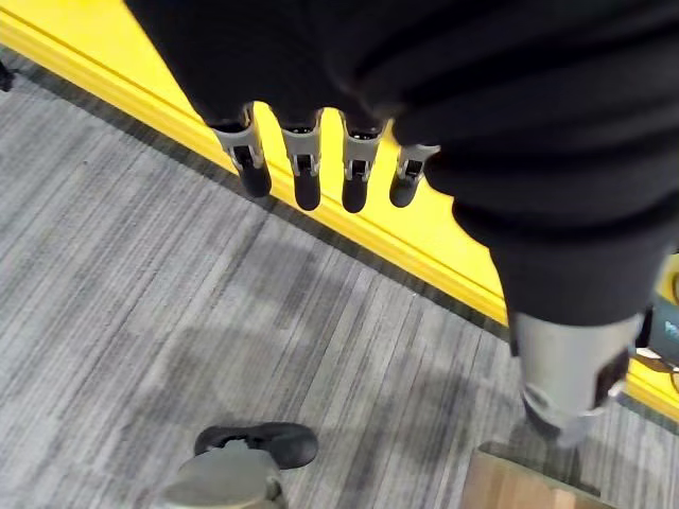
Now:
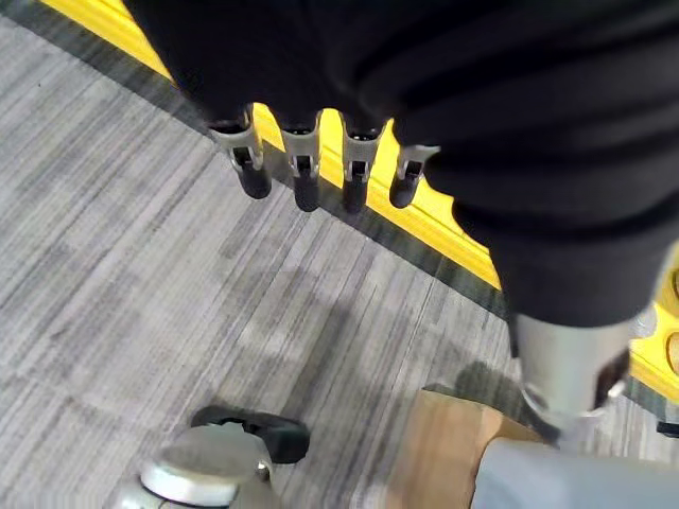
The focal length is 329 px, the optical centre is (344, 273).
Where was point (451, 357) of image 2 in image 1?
[504, 411]
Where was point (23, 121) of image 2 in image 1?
[73, 203]
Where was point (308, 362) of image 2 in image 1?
[365, 430]
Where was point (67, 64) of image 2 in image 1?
[111, 137]
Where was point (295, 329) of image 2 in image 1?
[351, 397]
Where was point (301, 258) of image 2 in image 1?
[353, 321]
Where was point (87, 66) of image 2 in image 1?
[131, 138]
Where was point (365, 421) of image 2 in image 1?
[424, 486]
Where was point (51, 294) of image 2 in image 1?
[117, 384]
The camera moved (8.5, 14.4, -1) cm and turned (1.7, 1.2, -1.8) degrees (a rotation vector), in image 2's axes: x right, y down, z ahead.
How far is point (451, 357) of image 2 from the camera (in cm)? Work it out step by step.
Same point in image 1: (504, 411)
Lens distortion: small
Without the rotation = (504, 411) rotated by (-1.7, -1.2, 1.8) degrees = (493, 426)
Shift in y = 426 - 357 = 69 px
Pixels from centre = 426 - 273 = 153 px
Depth = (focal length * move down - pixels from centre * move ahead) / shift = (329 * 14.4 - 153 * (-1)) / 69 = (4737.6 - (-153)) / 69 = 4890.6 / 69 = 70.9 cm
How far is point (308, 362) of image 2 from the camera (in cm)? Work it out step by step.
Same point in image 1: (365, 430)
Lens distortion: small
Without the rotation = (365, 430) rotated by (-1.7, -1.2, 1.8) degrees = (353, 442)
Shift in y = 442 - 362 = 80 px
Pixels from centre = 442 - 273 = 169 px
Depth = (focal length * move down - pixels from centre * move ahead) / shift = (329 * 14.4 - 169 * (-1)) / 80 = (4737.6 - (-169)) / 80 = 4906.6 / 80 = 61.3 cm
